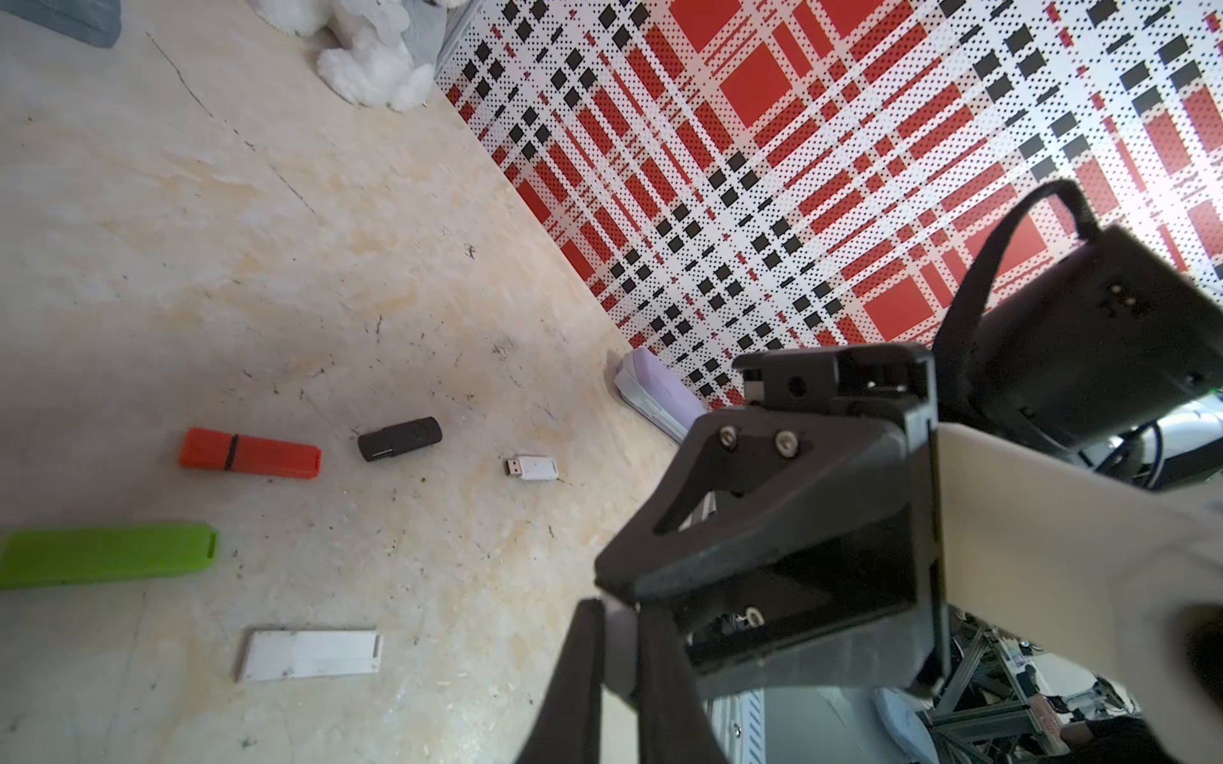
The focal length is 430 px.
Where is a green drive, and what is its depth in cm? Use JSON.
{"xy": [109, 556], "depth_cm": 16.8}
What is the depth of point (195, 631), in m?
0.181
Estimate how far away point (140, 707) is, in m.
0.161
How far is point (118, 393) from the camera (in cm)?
19.9
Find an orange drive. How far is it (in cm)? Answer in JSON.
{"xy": [249, 456], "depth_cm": 21.8}
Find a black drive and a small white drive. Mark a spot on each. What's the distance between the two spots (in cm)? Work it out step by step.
Black drive: at (399, 438), depth ≈ 28.5 cm
Small white drive: at (532, 468), depth ≈ 36.9 cm
Gap across the image ≈ 8.1 cm
Depth gap = 36.9 - 28.5 = 8.4 cm
Straight-line distance = √(gap across the image² + depth gap²) = √(8.1² + 8.4²) = 11.7 cm
